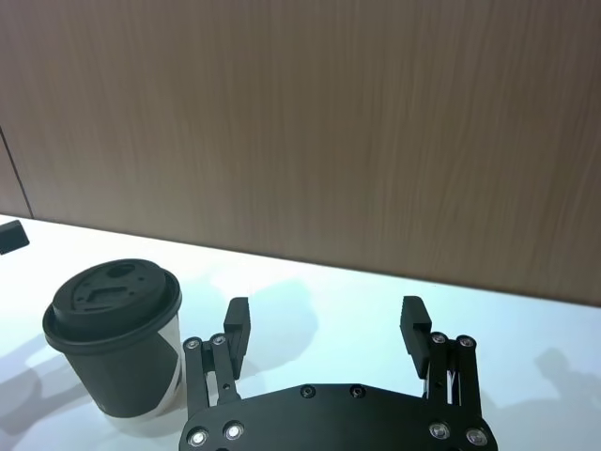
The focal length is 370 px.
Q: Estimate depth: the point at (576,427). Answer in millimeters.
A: approx. 274 millimeters
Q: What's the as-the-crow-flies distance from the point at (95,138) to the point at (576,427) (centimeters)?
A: approx. 59.8 centimeters
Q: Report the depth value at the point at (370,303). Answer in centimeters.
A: approx. 40.4 centimeters
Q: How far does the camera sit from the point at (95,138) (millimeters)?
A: approx. 496 millimeters
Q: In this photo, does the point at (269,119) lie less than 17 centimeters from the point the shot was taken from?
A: no
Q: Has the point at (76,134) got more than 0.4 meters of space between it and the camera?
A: yes
